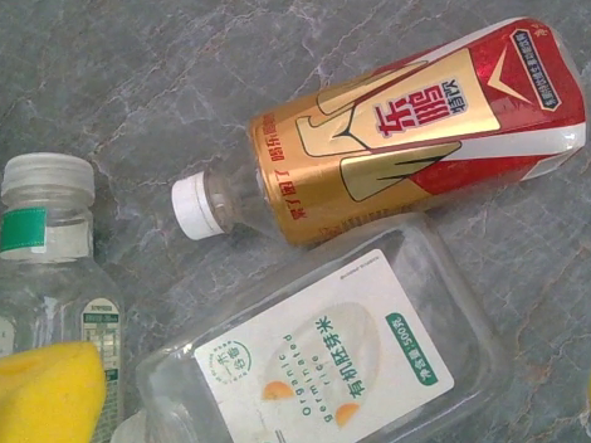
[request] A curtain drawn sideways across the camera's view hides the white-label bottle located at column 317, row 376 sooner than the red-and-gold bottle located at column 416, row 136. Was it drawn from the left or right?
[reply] Left.
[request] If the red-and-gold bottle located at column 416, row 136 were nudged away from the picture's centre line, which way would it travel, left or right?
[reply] Right.
